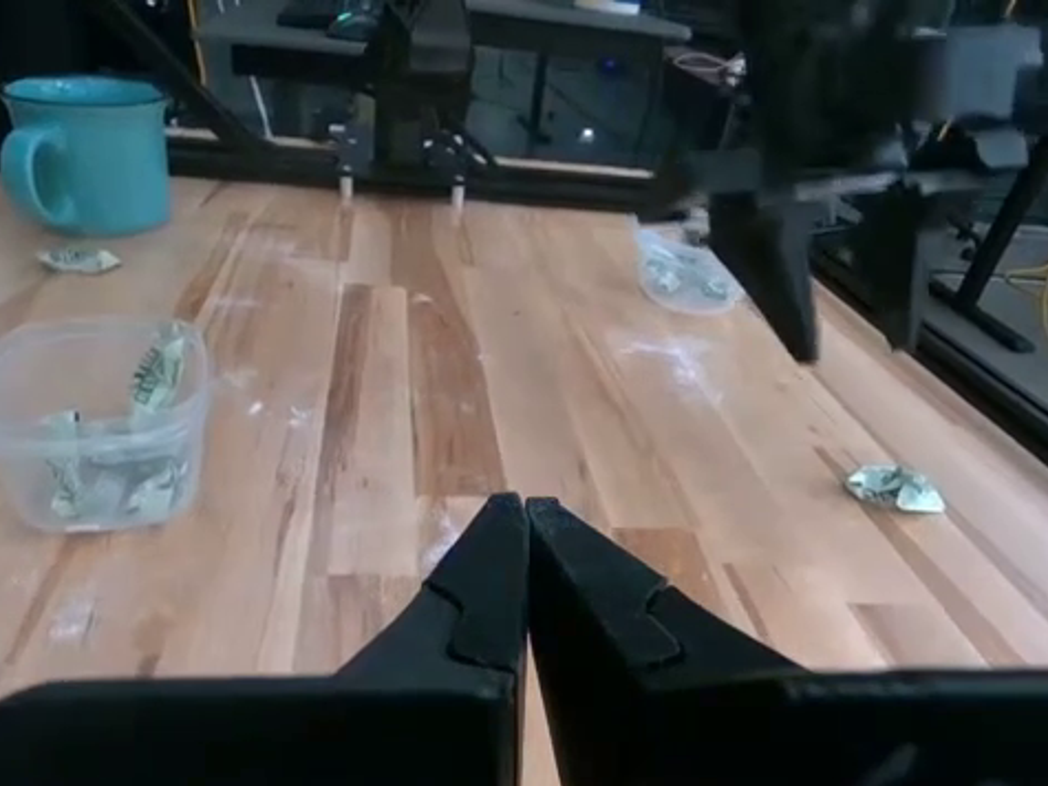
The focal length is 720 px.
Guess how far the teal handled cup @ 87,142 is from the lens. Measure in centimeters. approximately 49.3cm
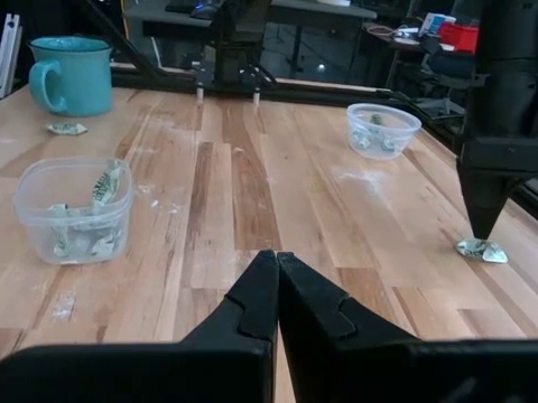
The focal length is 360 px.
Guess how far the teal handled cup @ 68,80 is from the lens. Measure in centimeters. approximately 50.5cm
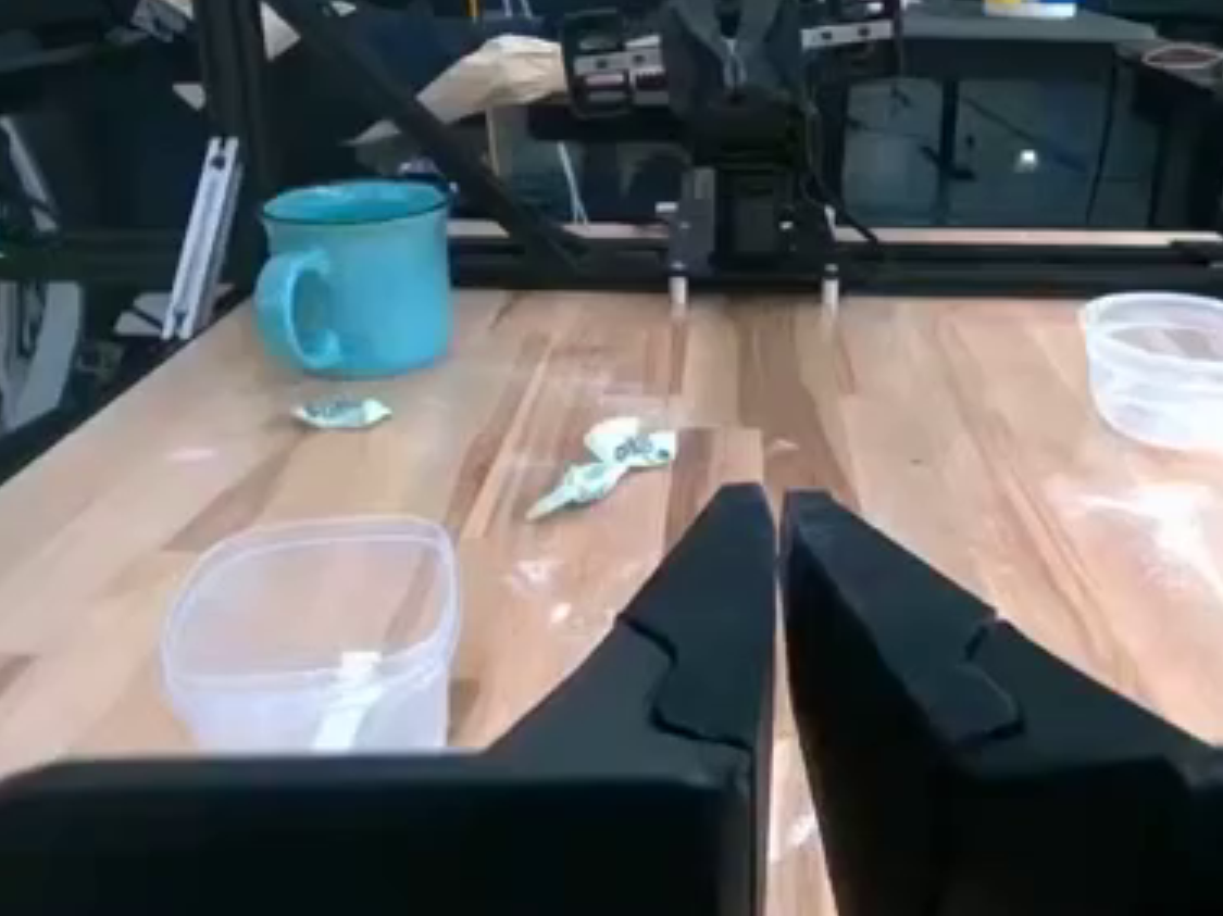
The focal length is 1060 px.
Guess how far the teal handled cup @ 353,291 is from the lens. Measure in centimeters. approximately 59.3cm
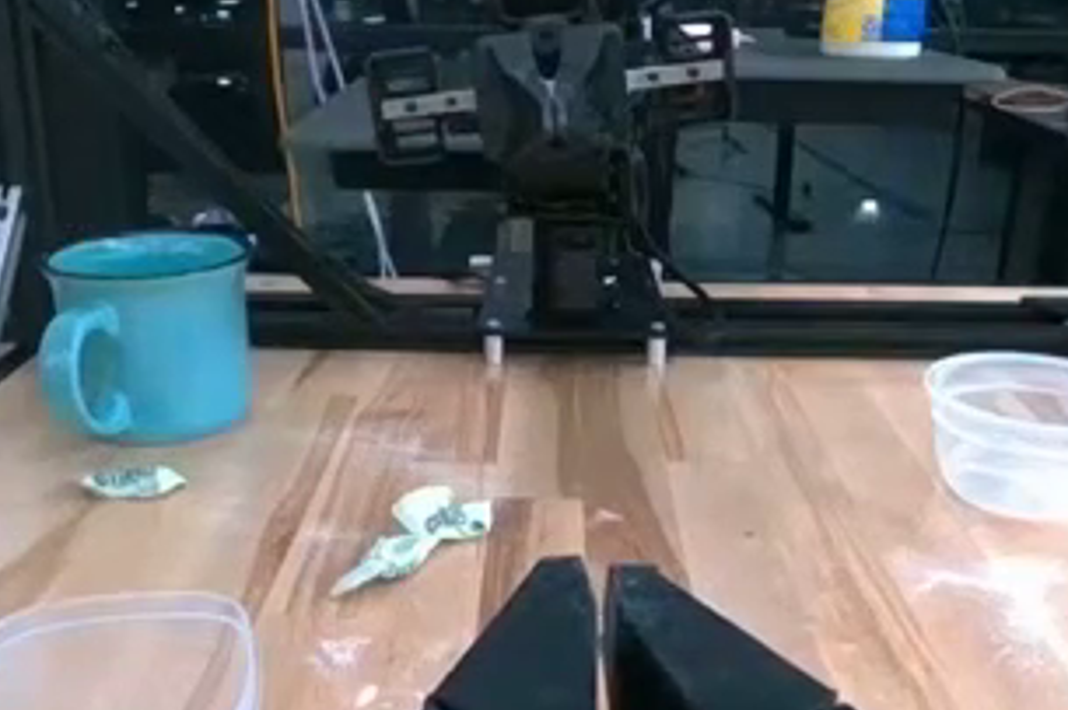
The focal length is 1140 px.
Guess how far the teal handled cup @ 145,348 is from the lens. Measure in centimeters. approximately 59.2cm
